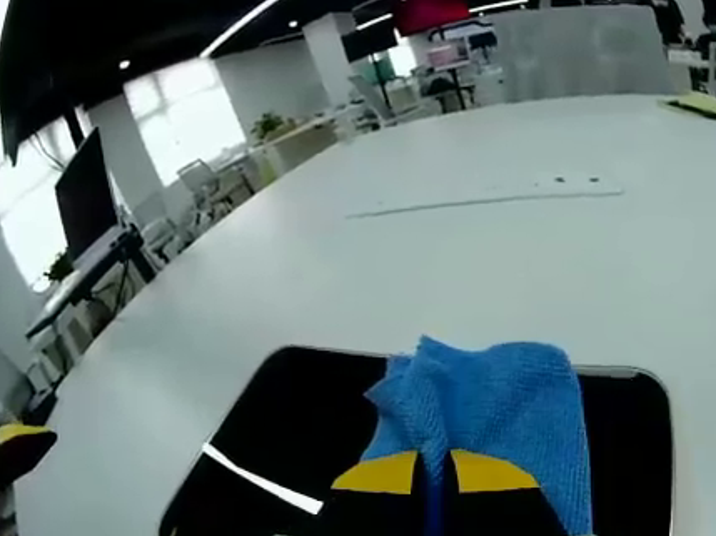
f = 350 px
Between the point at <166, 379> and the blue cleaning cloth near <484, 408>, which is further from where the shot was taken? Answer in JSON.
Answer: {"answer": "point at <166, 379>"}
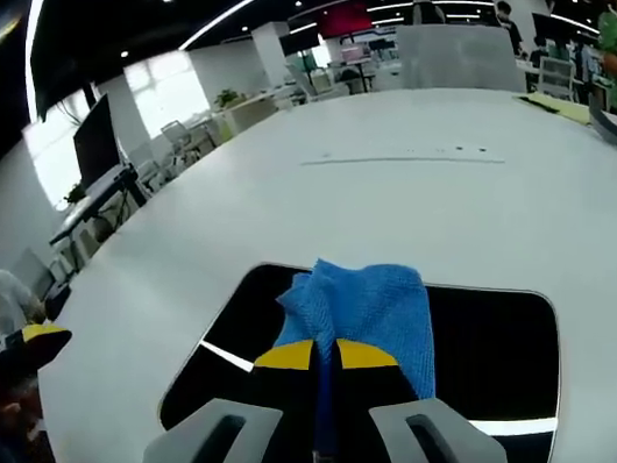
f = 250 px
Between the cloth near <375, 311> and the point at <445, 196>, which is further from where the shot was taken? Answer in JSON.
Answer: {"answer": "point at <445, 196>"}
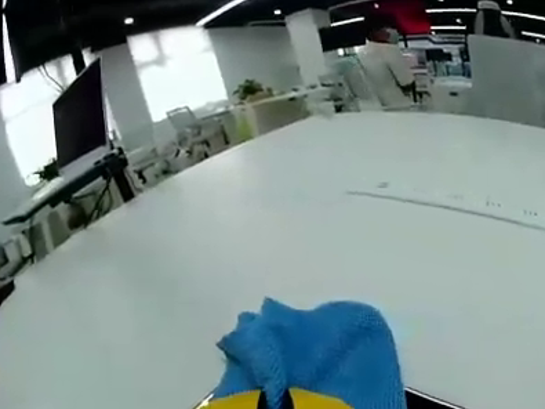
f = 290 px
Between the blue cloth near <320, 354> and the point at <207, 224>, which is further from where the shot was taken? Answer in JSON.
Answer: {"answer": "point at <207, 224>"}
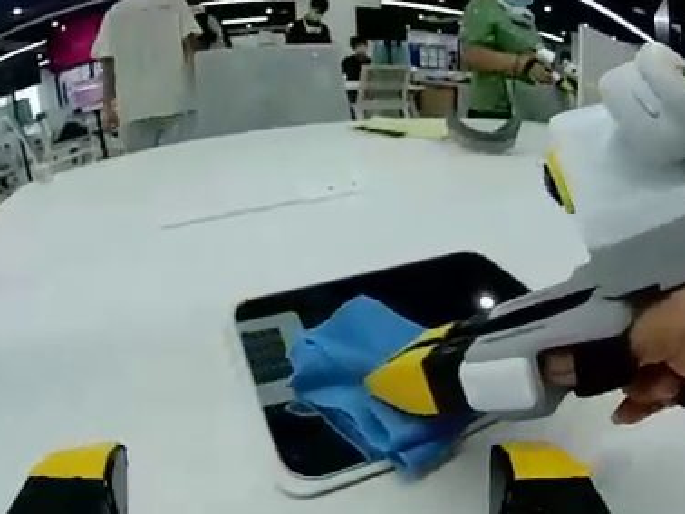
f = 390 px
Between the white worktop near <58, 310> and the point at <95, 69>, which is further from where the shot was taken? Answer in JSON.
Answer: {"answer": "point at <95, 69>"}
